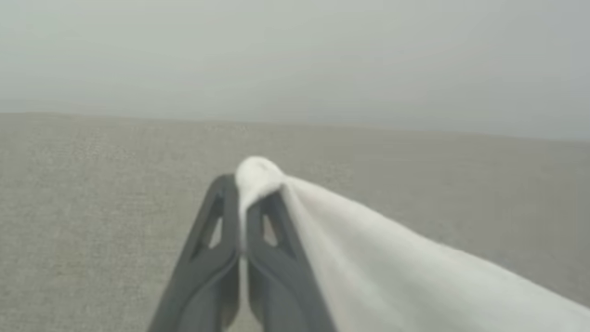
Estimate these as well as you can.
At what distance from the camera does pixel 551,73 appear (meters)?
around 0.638m

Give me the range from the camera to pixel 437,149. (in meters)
around 0.426m

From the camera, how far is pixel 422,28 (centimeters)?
around 57.5cm

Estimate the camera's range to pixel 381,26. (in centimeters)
around 56.6cm

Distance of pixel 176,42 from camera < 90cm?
yes

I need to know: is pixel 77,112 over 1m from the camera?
no

